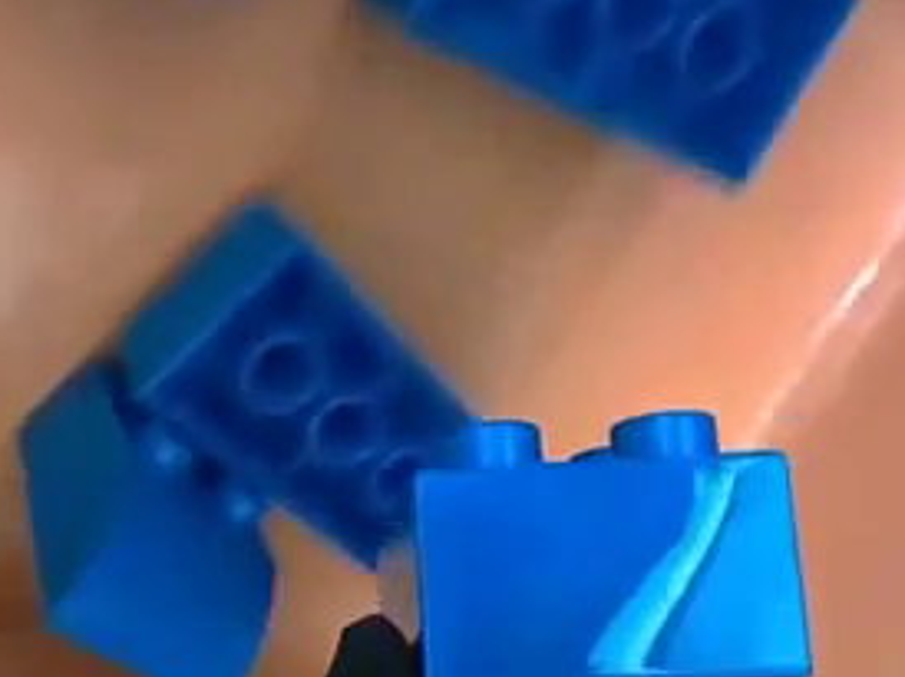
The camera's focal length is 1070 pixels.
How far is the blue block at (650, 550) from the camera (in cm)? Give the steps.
Actual span ≈ 3.2 cm
Endpoints: (414, 565), (793, 542)
Span in pixels = √((793 − 414)² + (565 − 542)²) = 380 px
Depth = focal length × actual span / span in pixels = 1070 × 3.2 / 380 = 9.0 cm
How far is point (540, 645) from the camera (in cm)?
8.8
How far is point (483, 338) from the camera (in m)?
0.190
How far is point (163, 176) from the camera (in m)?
0.156
